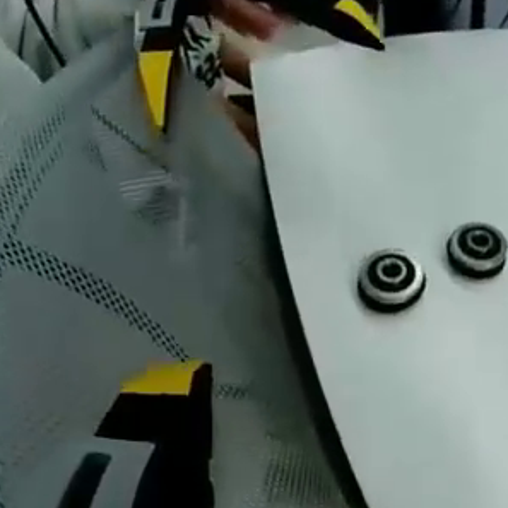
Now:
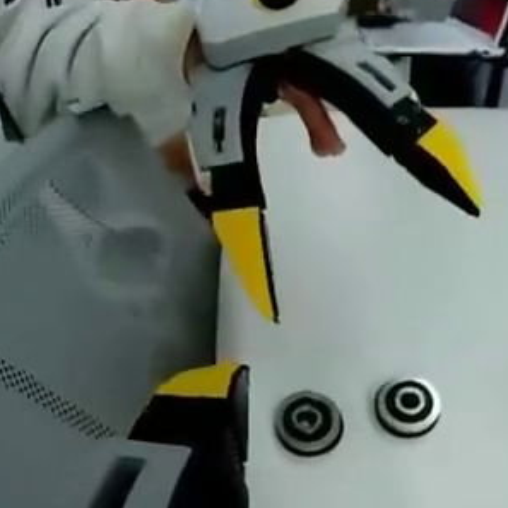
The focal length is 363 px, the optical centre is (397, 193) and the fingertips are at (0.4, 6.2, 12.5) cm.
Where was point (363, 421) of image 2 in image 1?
[439, 268]
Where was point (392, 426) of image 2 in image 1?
[467, 266]
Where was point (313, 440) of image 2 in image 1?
[400, 290]
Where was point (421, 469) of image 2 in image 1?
[496, 313]
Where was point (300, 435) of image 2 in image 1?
[386, 287]
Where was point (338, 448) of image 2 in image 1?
[420, 299]
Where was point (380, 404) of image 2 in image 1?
[453, 248]
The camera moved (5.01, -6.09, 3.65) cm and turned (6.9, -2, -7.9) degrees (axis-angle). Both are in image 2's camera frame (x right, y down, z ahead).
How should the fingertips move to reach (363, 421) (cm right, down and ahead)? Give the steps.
Match in image 1: (439, 268)
Lens distortion: too large to triangulate
Depth by eye ~ 20.6 cm
Right of the camera ~ -2.3 cm
Down from the camera ~ 15.1 cm
Offset = (right, down, depth) - fingertips = (-2.3, 15.1, 20.6) - (0.4, 6.2, 12.5) = (-2.7, 8.9, 8.1) cm
Between the fingers? no
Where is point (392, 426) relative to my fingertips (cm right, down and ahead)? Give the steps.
Match in image 1: (467, 266)
Lens distortion: too large to triangulate
Depth by eye ~ 19.2 cm
Right of the camera ~ -0.3 cm
Down from the camera ~ 14.5 cm
Offset = (right, down, depth) - fingertips = (-0.3, 14.5, 19.2) - (0.4, 6.2, 12.5) = (-0.7, 8.3, 6.7) cm
Between the fingers? no
